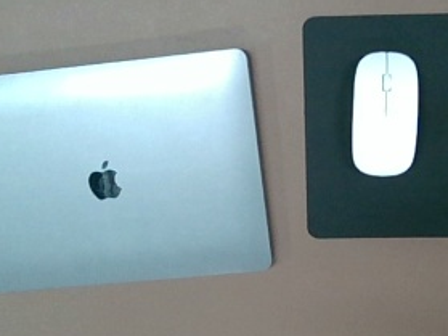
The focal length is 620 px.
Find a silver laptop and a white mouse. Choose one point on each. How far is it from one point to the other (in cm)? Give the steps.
Silver laptop: at (113, 172), depth ≈ 59.1 cm
White mouse: at (384, 111), depth ≈ 55.4 cm
Difference across the image ≈ 25.9 cm
Depth difference = 59.1 - 55.4 = 3.7 cm
Distance = √(difference across the image² + depth difference²) = √(25.9² + 3.7²) = 26.2 cm
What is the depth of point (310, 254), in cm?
60.9
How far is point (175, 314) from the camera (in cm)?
62.6
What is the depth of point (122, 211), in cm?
59.9
